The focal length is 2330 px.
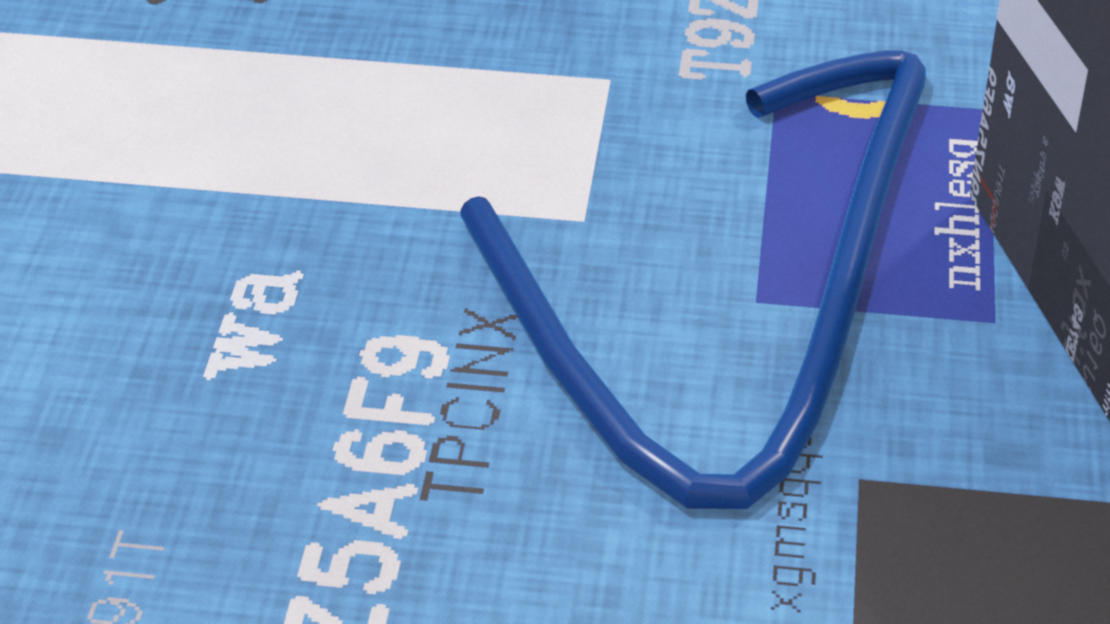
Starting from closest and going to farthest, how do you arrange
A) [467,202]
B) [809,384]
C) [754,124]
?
[809,384] < [467,202] < [754,124]

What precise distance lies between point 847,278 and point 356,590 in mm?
111

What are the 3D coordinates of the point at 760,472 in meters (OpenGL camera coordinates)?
(0.034, -0.027, -0.389)

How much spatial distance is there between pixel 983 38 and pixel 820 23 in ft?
0.113

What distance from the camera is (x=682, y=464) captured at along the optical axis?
15.39 inches

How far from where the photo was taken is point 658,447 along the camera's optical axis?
1.292ft

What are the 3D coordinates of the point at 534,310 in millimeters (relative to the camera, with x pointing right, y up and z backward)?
(-4, 0, -420)

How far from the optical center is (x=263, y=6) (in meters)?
0.503

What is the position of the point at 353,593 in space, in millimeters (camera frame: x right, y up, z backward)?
(-33, -45, -377)

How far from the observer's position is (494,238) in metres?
0.435

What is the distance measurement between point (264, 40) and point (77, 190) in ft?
0.197

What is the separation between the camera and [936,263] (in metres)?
0.440

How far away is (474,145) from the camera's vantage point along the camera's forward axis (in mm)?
467

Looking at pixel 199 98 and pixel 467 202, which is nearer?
pixel 467 202

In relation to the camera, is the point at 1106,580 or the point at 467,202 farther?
the point at 467,202

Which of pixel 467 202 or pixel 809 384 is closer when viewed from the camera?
pixel 809 384

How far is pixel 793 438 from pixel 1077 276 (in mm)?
60

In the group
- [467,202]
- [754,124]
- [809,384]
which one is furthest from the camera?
[754,124]

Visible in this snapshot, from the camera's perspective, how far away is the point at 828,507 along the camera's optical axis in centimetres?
39.2

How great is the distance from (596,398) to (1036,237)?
8.8 cm

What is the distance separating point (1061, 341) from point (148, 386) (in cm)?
16.4

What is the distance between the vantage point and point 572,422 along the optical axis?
16.02 inches

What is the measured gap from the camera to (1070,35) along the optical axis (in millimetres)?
397
